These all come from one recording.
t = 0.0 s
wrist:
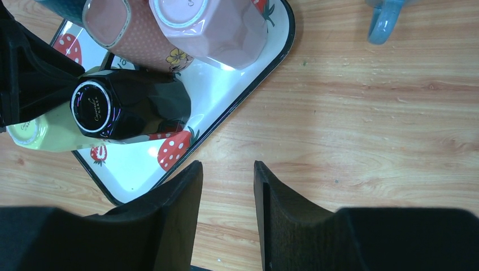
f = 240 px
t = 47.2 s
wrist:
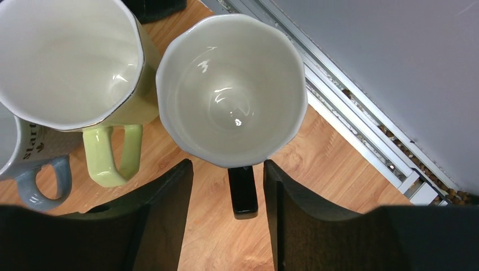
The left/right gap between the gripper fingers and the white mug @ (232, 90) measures 0.003 m right.
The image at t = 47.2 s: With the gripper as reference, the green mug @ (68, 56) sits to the left.
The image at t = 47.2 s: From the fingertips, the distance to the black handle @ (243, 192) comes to 0.018 m.
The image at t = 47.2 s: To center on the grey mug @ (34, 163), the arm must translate left.
